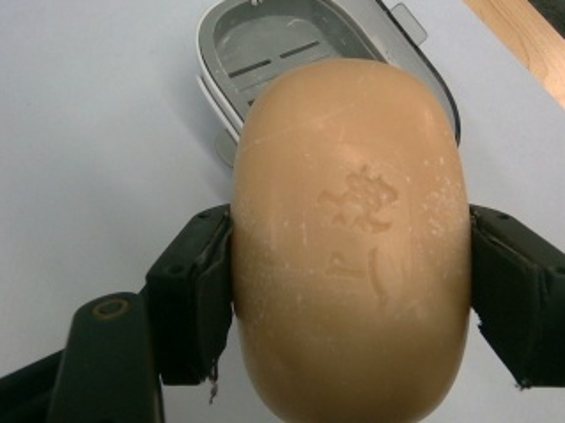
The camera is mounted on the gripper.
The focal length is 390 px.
**Quick one: depth of the oval tan soap bar at 349,238 (m)?**
Roughly 0.070 metres.

**what is distance between the point at 362,360 and the grey soap dish at 234,43
Measure in m.**
Roughly 0.162 metres.

**I'd like the distance from the camera to the point at 178,115. Measure in m.**
Roughly 0.215 metres.

**Out of the point at 486,91 and the grey soap dish at 234,43, which one is the farther away?**
The point at 486,91.

**Please identify which of the point at 528,45 and the point at 362,360 is nearest the camera.**
The point at 362,360.

